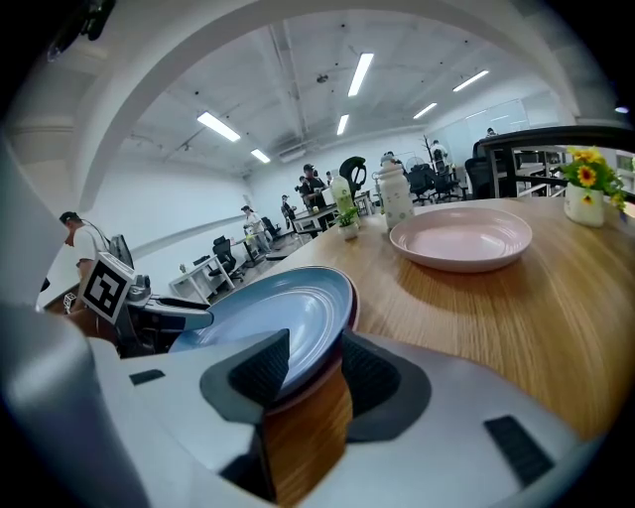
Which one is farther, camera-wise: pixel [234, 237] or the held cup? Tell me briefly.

I can't see the held cup here.

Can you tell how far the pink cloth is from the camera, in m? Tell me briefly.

I can't tell, because I don't see any pink cloth.

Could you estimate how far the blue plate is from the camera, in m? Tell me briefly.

0.2 m or so.

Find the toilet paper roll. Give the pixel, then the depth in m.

I'd need a view that shows the toilet paper roll, and this one doesn't.

